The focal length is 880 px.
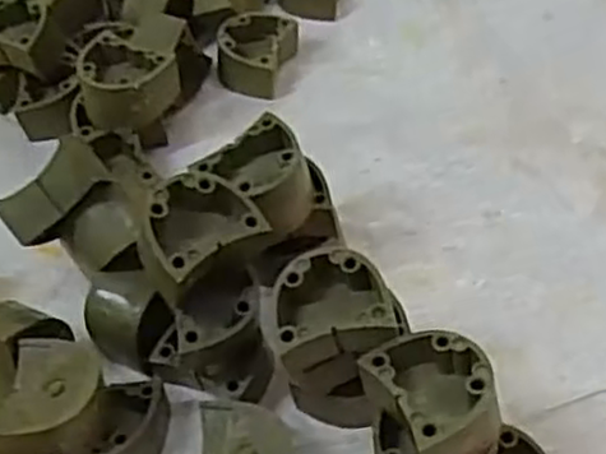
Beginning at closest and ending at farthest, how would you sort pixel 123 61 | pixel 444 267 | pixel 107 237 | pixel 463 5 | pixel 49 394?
1. pixel 49 394
2. pixel 107 237
3. pixel 444 267
4. pixel 123 61
5. pixel 463 5

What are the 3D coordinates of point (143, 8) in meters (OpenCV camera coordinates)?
(-0.090, -0.123, 0.506)

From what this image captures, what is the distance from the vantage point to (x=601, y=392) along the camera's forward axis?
1.221 feet

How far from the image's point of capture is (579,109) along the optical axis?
1.566 feet

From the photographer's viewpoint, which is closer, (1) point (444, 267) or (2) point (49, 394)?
(2) point (49, 394)

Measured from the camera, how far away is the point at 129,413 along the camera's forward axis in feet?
1.226

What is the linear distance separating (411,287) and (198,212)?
113mm

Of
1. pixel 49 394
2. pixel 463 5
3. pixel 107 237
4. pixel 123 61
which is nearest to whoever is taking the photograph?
pixel 49 394

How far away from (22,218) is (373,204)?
6.71 inches

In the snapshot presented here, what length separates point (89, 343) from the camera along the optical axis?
395 mm

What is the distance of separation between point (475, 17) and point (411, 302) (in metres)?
0.198

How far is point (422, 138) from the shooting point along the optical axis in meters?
0.472

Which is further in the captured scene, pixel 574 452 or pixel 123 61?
pixel 123 61

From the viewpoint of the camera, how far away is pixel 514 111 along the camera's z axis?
18.85 inches

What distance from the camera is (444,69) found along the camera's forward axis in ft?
1.631

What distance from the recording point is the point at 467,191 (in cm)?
44.9

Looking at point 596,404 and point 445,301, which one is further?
point 445,301

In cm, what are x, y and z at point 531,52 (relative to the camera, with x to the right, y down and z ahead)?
(12.9, -9.8, 49.9)

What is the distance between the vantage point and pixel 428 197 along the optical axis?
1.475 feet

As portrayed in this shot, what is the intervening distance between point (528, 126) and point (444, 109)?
46 mm

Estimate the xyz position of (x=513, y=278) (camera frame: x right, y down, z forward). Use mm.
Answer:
(99, 24, 414)

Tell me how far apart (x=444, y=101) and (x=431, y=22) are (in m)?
0.062

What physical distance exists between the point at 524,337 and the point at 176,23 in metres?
0.244
